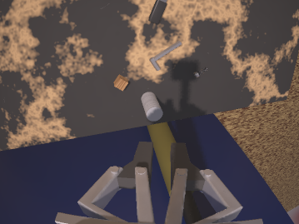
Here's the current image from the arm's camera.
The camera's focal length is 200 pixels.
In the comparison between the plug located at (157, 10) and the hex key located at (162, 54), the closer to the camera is the plug.
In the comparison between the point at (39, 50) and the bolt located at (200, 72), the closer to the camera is the point at (39, 50).
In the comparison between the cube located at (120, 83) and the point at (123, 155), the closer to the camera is the cube located at (120, 83).
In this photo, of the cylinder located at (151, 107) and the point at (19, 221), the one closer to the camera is the cylinder located at (151, 107).
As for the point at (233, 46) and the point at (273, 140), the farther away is the point at (273, 140).
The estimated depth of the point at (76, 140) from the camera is 38 inches.
